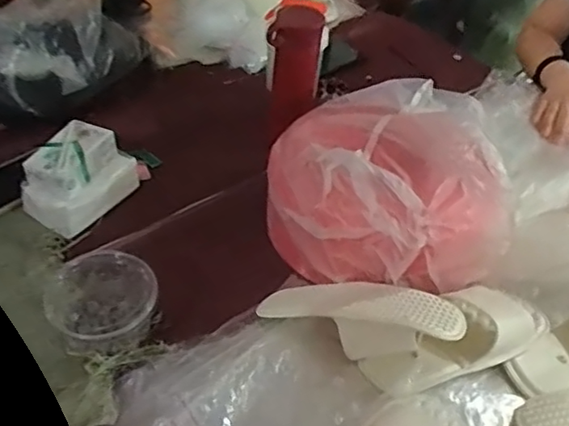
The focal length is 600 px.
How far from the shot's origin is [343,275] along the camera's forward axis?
2.262 ft

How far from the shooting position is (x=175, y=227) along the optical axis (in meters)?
0.784

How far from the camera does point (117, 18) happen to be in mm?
1041

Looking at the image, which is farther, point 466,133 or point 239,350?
point 466,133

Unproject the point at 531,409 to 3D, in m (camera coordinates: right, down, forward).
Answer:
(0.249, 0.198, 0.600)

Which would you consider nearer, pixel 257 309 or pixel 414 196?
pixel 414 196

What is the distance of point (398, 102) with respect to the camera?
80.0 cm

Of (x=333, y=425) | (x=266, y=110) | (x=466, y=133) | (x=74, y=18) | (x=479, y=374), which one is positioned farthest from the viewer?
(x=266, y=110)

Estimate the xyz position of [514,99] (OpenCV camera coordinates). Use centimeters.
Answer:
(38.5, -19.0, 99.8)

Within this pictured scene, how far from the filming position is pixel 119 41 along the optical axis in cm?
92.9

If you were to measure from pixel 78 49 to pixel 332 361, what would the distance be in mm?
579

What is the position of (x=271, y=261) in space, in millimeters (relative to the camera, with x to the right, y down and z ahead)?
(-18, 64, 794)

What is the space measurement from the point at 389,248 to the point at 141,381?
290 mm

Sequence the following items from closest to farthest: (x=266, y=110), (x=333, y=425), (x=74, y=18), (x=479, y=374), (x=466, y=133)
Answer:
(x=333, y=425) → (x=479, y=374) → (x=466, y=133) → (x=74, y=18) → (x=266, y=110)

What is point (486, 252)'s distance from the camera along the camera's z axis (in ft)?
2.270

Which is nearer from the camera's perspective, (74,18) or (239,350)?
(239,350)

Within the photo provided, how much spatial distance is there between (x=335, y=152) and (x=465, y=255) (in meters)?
0.194

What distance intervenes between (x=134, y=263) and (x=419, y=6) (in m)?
1.431

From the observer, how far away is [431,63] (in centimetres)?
118.1

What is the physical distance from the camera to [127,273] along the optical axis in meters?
0.650

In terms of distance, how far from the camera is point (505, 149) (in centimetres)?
89.4

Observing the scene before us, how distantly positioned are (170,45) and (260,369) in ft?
2.164

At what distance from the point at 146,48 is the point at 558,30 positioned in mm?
788
